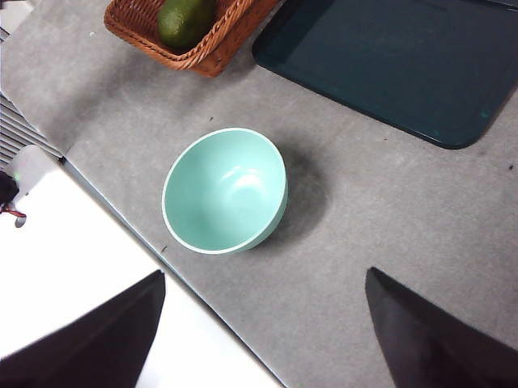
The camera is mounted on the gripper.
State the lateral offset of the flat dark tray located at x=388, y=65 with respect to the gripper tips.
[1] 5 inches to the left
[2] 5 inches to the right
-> 2
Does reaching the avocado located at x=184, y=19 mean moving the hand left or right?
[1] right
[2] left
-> 2
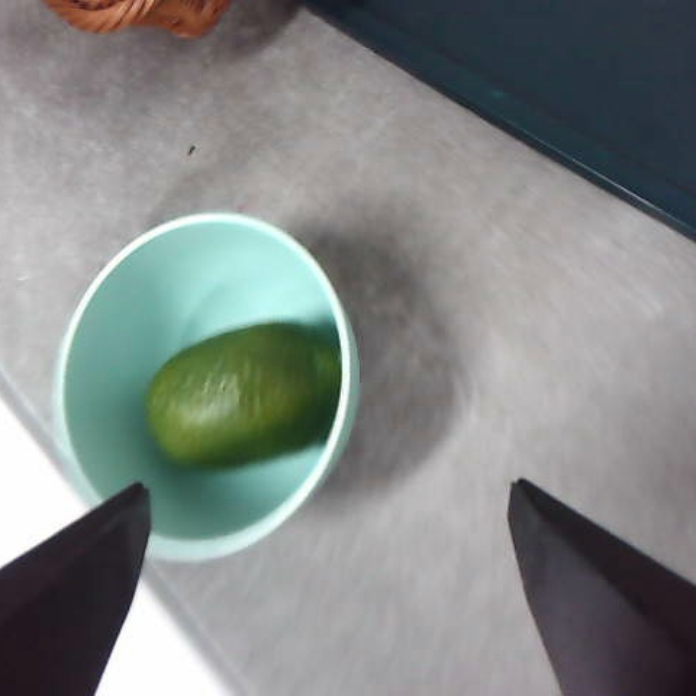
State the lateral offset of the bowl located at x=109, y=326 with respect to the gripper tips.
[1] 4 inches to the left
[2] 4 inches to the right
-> 1
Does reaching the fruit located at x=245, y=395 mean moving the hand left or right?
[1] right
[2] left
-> 2
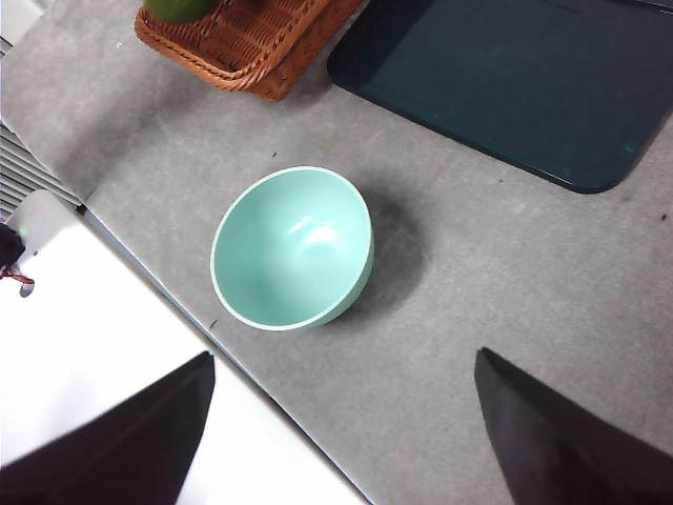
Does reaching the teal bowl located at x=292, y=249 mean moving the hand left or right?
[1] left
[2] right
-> 1
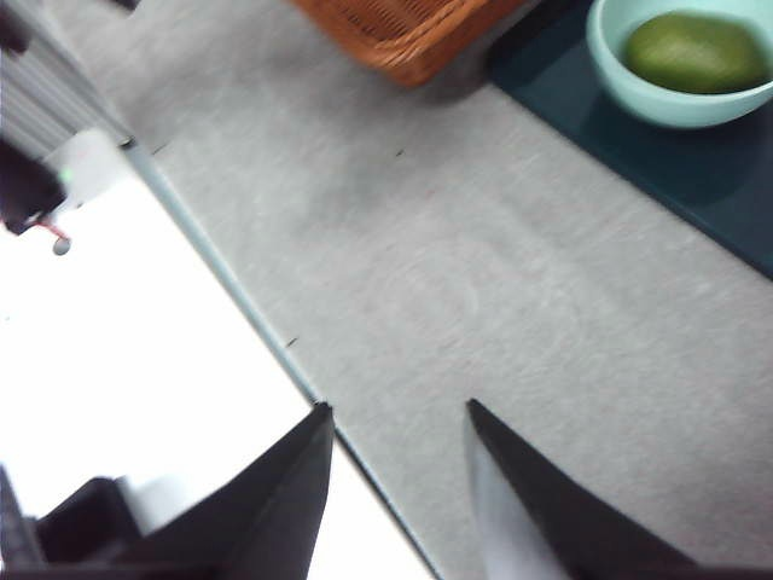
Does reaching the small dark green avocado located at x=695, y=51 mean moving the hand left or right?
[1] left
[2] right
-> 2
